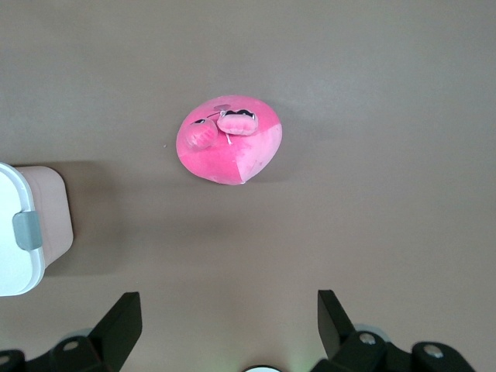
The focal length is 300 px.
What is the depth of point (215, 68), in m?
0.577
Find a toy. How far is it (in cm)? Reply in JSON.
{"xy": [230, 139], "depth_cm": 45.2}
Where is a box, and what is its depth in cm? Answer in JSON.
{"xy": [23, 225], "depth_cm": 49.0}
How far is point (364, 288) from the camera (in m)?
0.649
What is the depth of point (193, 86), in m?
0.585
